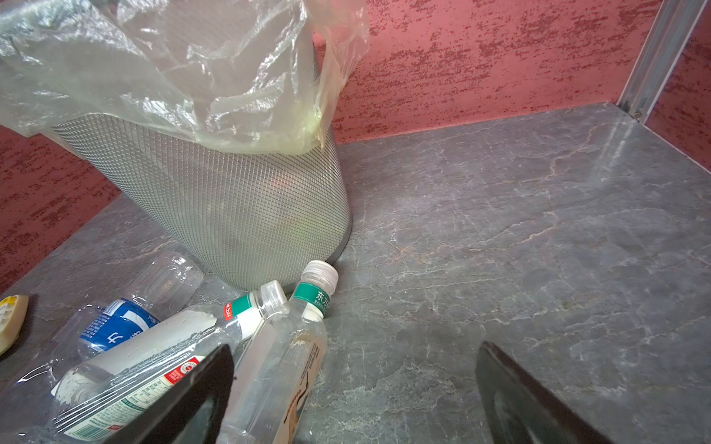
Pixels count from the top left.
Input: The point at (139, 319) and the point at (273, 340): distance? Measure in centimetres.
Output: I'd say 16.0 centimetres.
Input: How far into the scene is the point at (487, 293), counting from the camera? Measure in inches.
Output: It's roughly 10.2 inches from the lens.
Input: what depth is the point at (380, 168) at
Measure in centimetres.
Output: Around 46.4 centimetres.
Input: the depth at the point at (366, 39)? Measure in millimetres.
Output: It's roughly 251 millimetres from the lens.
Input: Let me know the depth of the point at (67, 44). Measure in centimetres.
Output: 12.4 centimetres, roughly.
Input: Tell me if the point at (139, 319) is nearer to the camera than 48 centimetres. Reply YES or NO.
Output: YES.
